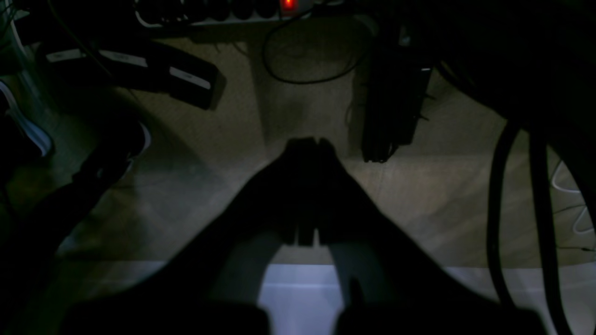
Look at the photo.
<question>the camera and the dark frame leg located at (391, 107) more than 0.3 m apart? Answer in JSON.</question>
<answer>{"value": true}</answer>
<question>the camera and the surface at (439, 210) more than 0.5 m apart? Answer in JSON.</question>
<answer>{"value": true}</answer>
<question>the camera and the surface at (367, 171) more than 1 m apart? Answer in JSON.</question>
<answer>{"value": false}</answer>
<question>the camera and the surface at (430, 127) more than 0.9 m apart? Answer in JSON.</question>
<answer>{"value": false}</answer>
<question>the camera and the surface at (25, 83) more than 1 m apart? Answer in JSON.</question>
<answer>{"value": false}</answer>
